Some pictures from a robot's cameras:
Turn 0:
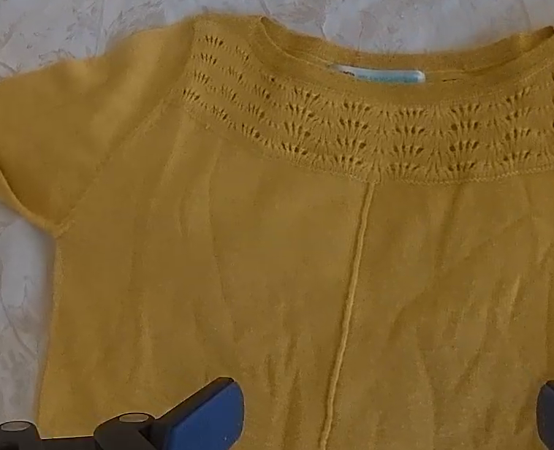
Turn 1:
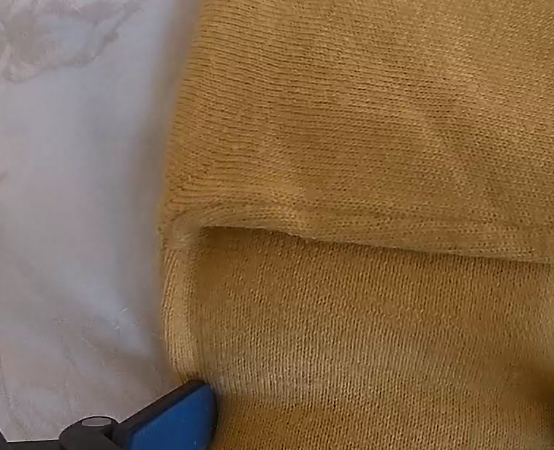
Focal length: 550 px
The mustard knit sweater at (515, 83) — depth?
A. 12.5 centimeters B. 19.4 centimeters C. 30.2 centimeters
A
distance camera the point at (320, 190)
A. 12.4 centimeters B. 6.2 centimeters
A
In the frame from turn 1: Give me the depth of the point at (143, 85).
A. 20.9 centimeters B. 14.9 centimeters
B
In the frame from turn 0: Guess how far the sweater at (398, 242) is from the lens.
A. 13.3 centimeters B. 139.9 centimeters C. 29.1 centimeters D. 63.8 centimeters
C
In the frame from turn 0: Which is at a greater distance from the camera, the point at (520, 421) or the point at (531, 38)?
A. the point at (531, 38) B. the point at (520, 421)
A
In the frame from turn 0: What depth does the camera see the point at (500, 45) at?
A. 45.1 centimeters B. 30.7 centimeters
B
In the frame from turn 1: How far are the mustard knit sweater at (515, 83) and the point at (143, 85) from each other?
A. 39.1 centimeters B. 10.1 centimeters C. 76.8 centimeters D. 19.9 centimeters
B
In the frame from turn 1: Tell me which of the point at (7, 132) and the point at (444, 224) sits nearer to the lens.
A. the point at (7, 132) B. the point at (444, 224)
B
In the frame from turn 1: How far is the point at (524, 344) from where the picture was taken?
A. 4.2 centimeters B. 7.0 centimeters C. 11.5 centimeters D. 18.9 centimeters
C
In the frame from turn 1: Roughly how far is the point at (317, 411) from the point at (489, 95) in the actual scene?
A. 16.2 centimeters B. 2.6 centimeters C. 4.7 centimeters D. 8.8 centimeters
D
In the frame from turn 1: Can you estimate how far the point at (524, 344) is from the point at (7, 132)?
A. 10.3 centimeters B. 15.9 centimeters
B
